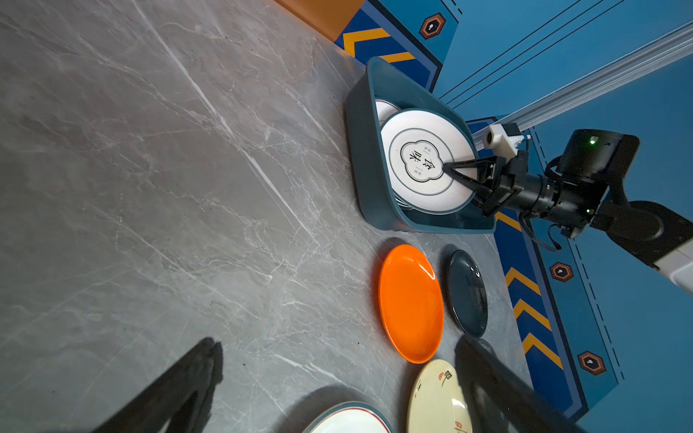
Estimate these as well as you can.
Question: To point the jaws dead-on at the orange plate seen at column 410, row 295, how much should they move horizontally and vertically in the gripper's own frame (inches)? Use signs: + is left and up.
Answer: [-4.5, -7.3]

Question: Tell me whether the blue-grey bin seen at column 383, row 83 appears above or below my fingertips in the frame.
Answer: above

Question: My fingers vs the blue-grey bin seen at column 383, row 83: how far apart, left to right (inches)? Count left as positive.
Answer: -3.2

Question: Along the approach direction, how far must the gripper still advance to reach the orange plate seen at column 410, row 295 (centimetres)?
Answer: 21.6

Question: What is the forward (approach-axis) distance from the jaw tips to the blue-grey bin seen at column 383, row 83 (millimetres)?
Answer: 383

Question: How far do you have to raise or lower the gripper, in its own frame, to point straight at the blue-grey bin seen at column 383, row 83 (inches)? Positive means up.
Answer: 3.4

